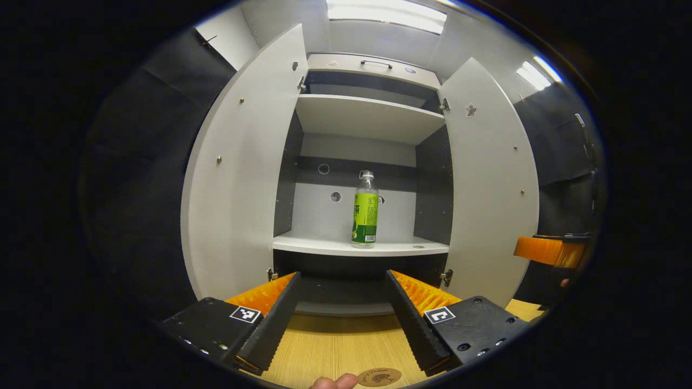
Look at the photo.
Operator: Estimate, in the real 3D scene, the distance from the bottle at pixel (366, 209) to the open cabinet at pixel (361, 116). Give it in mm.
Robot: 362
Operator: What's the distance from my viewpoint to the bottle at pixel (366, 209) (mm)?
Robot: 403
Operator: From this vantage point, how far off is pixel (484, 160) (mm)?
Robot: 290
